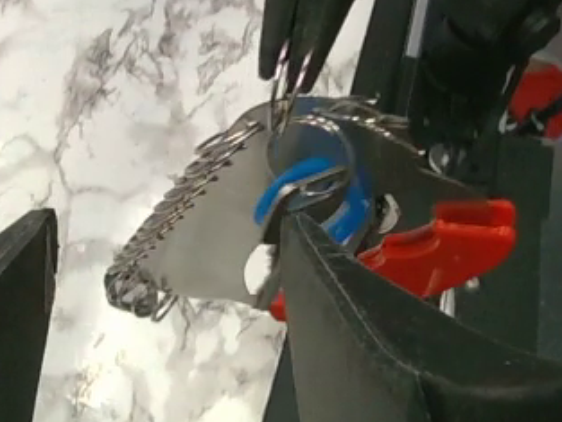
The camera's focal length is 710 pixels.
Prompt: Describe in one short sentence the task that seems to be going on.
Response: A robot seems to be handling metal rings on or around a grey plate edged with wire loops.

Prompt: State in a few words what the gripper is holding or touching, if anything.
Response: Apparently a metal ring or clip

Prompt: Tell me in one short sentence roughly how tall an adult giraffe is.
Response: An adult giraffe is roughly 4.5 to 5.5 metres tall.

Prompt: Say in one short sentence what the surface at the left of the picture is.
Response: It is a white surface with a grey marble pattern.

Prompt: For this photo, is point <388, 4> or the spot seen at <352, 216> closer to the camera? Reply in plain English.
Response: The spot seen at <352, 216> is closer.

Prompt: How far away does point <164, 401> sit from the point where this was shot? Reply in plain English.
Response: Close to 44.4 centimetres.

